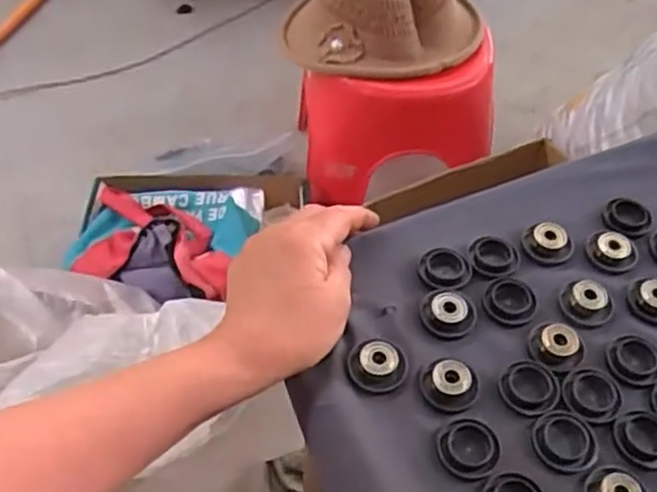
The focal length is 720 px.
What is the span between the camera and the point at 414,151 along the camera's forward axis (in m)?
1.006

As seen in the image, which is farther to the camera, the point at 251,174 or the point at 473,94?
the point at 251,174

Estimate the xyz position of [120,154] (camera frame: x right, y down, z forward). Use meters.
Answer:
(-0.380, -0.168, 1.341)

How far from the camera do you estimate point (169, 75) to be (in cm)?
141.4

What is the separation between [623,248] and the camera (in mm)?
459

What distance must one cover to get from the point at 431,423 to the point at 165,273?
1.946ft

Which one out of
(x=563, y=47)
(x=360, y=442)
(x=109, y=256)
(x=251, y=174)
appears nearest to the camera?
(x=360, y=442)

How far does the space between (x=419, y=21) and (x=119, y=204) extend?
0.485m

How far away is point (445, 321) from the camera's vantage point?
1.402 ft

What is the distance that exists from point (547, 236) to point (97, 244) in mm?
653

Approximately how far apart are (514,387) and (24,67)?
1223mm

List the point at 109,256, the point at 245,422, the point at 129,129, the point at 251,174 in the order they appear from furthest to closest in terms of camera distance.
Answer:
the point at 129,129 → the point at 251,174 → the point at 109,256 → the point at 245,422

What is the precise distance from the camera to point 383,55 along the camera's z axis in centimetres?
99.0

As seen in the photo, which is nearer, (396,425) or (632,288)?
(396,425)

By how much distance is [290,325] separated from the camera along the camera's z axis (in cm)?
38.6

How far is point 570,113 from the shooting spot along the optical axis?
3.646 feet

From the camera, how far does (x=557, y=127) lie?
1120mm

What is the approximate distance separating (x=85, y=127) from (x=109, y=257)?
18.74 inches

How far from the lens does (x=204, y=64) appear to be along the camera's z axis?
143.3 cm

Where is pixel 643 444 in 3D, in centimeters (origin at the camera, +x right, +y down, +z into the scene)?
(17.1, 10.7, 37.8)

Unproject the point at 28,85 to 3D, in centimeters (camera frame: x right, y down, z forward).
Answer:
(-53.5, -28.7, 132.1)

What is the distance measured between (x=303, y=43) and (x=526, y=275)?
0.675 metres

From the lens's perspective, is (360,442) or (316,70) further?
(316,70)
